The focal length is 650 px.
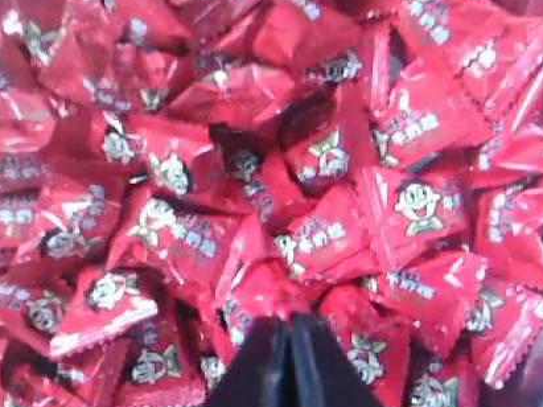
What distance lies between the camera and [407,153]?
0.189 m

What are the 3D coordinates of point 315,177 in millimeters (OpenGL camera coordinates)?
(13, 8, -191)

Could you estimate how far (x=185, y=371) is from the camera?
0.655ft

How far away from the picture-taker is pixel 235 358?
0.098 meters

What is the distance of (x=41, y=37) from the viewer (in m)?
0.181

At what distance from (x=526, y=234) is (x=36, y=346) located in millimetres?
140

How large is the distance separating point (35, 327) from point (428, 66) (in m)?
0.135

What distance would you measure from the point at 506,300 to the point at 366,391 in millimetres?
109

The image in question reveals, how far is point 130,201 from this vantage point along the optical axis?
0.625 feet

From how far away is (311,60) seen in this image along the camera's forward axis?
0.179 meters

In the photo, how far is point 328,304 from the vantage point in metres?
0.197

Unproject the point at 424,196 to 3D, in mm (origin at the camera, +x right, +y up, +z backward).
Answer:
(44, 2, -188)

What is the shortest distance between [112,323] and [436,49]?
120mm

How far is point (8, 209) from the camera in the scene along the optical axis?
0.193m

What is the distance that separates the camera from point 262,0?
0.183 meters

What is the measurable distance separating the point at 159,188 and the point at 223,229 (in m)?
0.022

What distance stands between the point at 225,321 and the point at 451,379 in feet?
0.219

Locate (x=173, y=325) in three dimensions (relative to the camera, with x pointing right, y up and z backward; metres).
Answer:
(-0.029, -0.037, -0.198)
